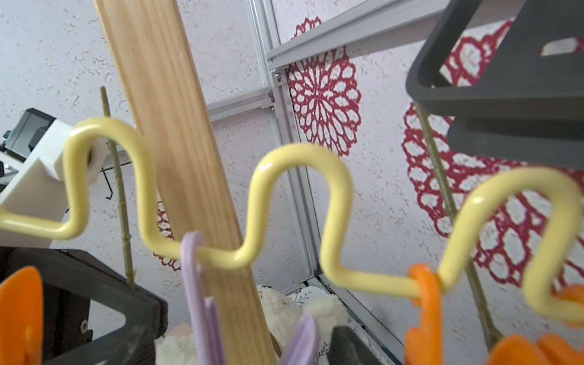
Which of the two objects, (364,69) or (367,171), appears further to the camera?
(367,171)

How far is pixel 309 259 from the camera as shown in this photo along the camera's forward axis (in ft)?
2.254

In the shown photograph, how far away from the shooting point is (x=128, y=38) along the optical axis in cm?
16.6

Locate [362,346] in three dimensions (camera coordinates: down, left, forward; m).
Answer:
(0.041, -0.018, 0.085)

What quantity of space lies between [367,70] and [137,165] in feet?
1.147

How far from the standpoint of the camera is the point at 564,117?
0.111m

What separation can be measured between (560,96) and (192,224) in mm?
187

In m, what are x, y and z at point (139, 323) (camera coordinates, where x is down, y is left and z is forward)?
(0.065, 0.075, 0.136)

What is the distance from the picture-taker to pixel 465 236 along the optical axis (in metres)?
0.077

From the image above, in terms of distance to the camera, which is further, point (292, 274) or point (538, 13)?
point (292, 274)

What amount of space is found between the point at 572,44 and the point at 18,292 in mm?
260

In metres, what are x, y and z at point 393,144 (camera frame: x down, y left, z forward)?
(-0.042, -0.115, 0.378)

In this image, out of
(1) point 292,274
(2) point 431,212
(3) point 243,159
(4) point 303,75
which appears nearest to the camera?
(2) point 431,212

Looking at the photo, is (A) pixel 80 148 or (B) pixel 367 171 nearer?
(A) pixel 80 148

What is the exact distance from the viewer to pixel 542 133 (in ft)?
0.457

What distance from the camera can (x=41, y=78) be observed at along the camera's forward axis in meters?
0.420

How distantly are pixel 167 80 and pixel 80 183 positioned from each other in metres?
0.122

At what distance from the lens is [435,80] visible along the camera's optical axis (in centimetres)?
16.6

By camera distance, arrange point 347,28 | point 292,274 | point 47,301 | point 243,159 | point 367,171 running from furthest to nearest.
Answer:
point 292,274 > point 243,159 > point 367,171 > point 347,28 > point 47,301

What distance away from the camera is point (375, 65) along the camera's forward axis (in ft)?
1.177

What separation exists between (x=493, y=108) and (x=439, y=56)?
0.167 ft

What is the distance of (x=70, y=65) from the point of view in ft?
1.425

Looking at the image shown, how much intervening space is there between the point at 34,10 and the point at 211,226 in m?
0.487
